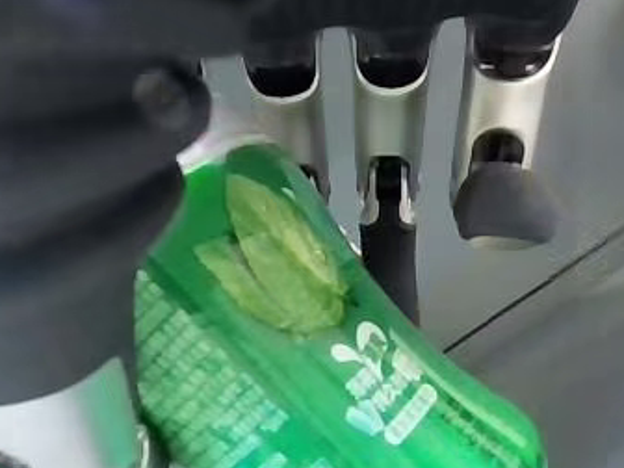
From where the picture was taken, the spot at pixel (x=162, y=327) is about 10.8 centimeters away.
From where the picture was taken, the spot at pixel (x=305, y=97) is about 14.6 centimeters away.
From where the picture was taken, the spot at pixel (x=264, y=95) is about 14.2 centimeters away.
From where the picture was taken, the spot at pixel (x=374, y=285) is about 11.4 centimeters away.
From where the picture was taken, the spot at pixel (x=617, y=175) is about 34.1 centimeters away.
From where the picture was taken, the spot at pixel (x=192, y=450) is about 10.4 centimeters away.
